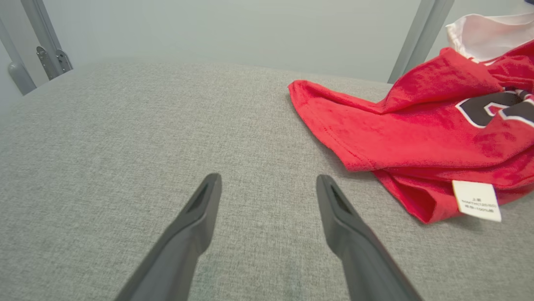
### Which direction of camera yaw, right or left, would bring the garment at pixel (468, 123) closer to the middle of the image?
right

### To look directly at the garment at pixel (468, 123), should a person facing the camera head-on turn left or right?
left

